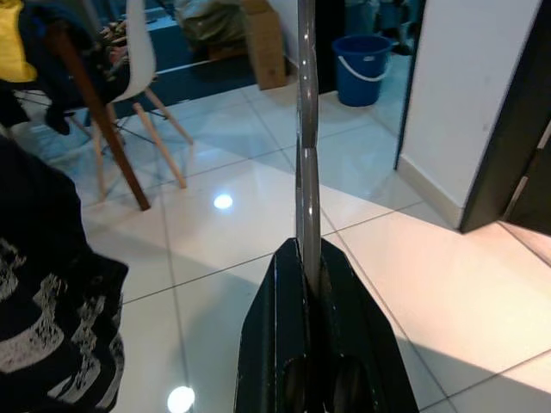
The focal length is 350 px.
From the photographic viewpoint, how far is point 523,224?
1.083 metres

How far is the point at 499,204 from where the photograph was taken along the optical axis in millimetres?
1083

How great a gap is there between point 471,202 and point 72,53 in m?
1.241

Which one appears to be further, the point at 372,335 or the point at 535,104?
the point at 535,104

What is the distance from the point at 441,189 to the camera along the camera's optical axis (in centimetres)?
116.3

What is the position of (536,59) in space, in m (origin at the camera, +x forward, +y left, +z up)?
(0.787, -0.590, 0.321)

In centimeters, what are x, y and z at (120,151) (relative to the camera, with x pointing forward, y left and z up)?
(126.3, 53.4, 18.9)

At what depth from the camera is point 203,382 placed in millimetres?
891

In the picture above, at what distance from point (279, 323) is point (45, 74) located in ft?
3.878

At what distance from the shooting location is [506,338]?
2.837ft

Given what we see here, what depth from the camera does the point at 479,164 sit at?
0.976 m

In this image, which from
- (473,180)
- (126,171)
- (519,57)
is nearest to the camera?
(519,57)

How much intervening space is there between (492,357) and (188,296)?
82.2 centimetres

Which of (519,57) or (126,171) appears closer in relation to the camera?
(519,57)

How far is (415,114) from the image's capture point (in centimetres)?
118.5

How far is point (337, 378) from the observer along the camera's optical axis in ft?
0.215

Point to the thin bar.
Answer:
(307, 129)

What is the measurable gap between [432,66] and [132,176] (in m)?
1.081
